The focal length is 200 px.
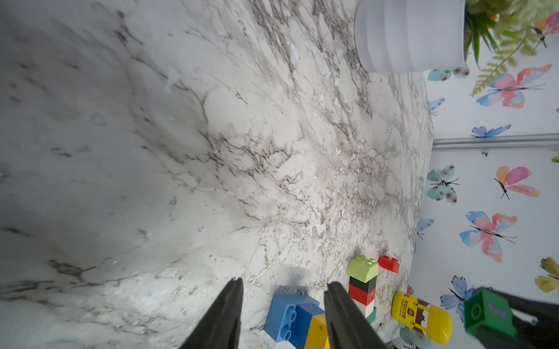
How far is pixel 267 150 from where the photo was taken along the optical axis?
7.12 inches

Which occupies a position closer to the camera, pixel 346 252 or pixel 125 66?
pixel 125 66

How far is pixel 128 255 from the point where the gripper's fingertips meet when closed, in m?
0.09

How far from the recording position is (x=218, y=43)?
141mm

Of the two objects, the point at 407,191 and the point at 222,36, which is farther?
the point at 407,191

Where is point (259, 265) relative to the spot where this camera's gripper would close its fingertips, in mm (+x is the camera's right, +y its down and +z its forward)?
(-21, 28, 90)

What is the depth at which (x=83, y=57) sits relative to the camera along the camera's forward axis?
0.10 metres

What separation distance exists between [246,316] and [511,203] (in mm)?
893

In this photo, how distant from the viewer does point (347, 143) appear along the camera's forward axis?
0.29 m

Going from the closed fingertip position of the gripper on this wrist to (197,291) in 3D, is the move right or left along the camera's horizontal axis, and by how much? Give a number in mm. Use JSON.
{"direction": "left", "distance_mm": 62}

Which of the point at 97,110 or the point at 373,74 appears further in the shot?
the point at 373,74

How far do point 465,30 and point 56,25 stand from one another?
1.160 ft

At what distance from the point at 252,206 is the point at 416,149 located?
2.063ft

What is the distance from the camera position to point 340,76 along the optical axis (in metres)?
0.26

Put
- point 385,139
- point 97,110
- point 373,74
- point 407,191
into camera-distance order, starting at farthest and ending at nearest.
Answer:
1. point 407,191
2. point 385,139
3. point 373,74
4. point 97,110

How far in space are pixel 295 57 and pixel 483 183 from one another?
33.99 inches

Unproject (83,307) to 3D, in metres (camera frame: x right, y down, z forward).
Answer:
(-0.104, 0.063, 0.102)

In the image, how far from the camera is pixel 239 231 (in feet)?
0.55

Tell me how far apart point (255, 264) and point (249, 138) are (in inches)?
4.26

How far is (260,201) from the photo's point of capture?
0.18 meters

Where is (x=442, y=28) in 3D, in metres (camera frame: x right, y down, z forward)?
(0.168, -0.147, 0.205)

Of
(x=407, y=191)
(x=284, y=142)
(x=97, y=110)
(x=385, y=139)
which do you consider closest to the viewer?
(x=97, y=110)

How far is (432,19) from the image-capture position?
0.21 meters

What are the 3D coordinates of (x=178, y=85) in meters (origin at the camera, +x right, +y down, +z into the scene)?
(-0.066, -0.055, 0.125)

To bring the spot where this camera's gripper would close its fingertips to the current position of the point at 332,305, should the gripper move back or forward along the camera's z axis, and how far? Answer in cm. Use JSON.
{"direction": "back", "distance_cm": 2.0}

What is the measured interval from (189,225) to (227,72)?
0.358 feet

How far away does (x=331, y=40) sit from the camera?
0.780 feet
